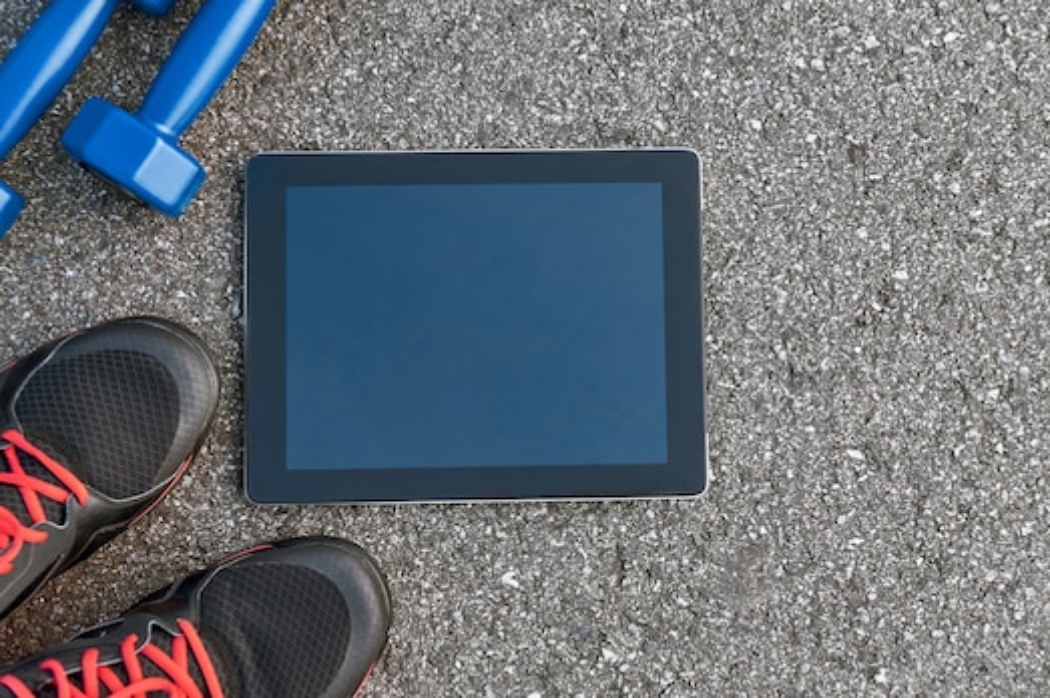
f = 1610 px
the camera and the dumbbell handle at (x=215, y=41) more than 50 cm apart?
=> yes
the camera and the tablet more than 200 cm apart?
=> no
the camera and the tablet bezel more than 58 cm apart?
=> yes
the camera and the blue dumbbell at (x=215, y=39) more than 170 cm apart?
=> no
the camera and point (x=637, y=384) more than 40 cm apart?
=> yes
